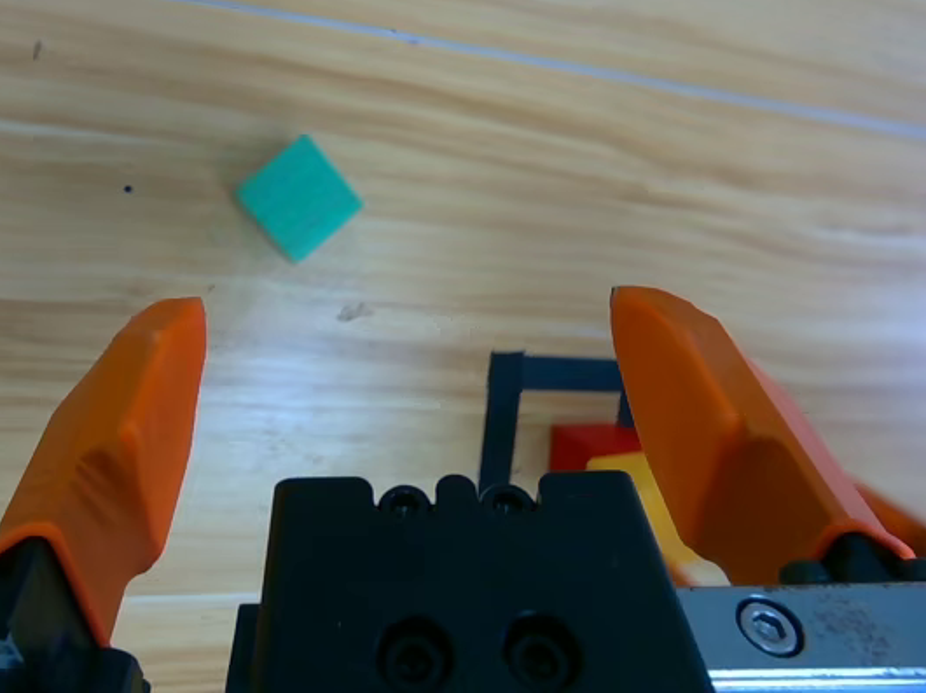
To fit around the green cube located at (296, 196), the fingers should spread 4.1 cm.
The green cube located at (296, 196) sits 29.3 cm from the camera.
